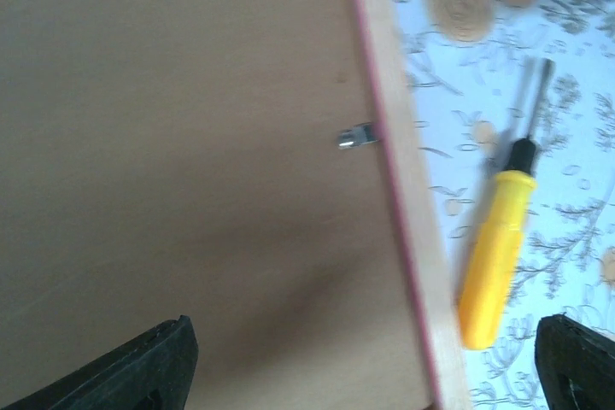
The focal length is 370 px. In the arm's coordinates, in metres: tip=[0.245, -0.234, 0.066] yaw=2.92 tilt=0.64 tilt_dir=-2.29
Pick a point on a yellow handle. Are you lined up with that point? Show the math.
Yellow handle: pixel (494, 256)
Going straight down, the gripper lands at: (322, 309)
Error right in the picture ≈ 0.077 m
Error up in the picture ≈ 0.019 m
Picture right, in the arm's axes = (cos(yaw), sin(yaw)) = (cos(2.92), sin(2.92)) = (-0.976, 0.220)
Picture up, in the arm's axes = (-sin(yaw), cos(yaw)) = (-0.220, -0.976)
Move = error right × picture right + error up × picture up = 0.077 × (-0.976, 0.220) + 0.019 × (-0.220, -0.976) = (-0.079, -0.002) m
New position = tip + move = (0.245, -0.234) + (-0.079, -0.002) = (0.166, -0.236) m
Length of the move = √((-0.079)² + (-0.002)²) = 0.079 m
Lined up (within 0.02 m)? 0.079 ≥ 0.02, so no
